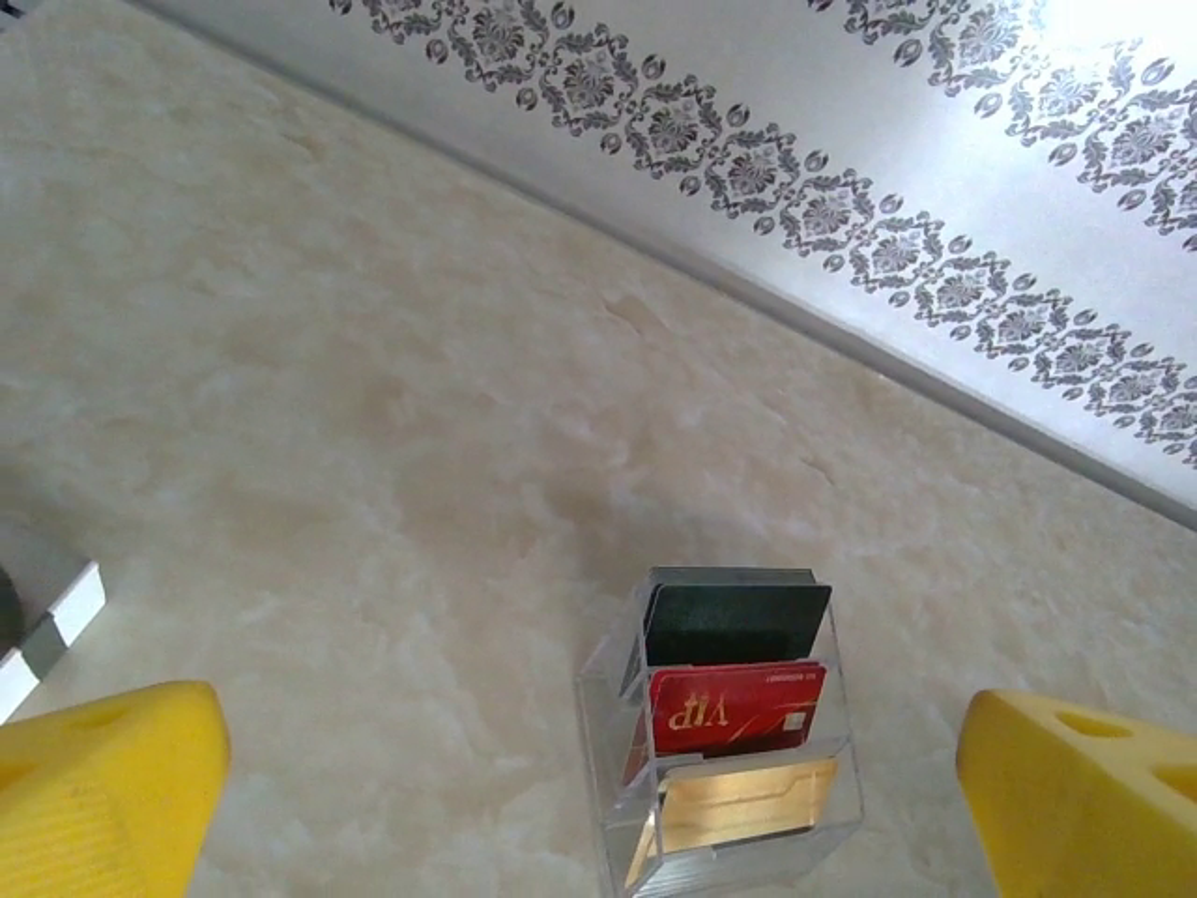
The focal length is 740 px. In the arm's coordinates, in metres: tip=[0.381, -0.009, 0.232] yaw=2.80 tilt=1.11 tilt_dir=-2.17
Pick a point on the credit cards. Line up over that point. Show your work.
Credit cards: at (734, 702)
Going straight down, the gripper lands at: (309, 864)
Offset right in the image ~ 0.149 m
Offset up in the image ~ 0.062 m
Image right, in the arm's axes = (cos(yaw), sin(yaw)) = (cos(2.80), sin(2.80)) = (-0.942, 0.335)
Image up, in the arm's axes = (-sin(yaw), cos(yaw)) = (-0.335, -0.942)
Move = offset right * image right + offset up * image up = 0.149 * (-0.942, 0.335) + 0.062 * (-0.335, -0.942) = (-0.161, -0.008) m
New position = tip + move = (0.381, -0.009) + (-0.161, -0.008) = (0.220, -0.017) m
Distance to move = sqrt((-0.161)**2 + (-0.008)**2) = 0.161 m
Lined up before moving (within 0.02 m)? 0.161 >= 0.02, so no
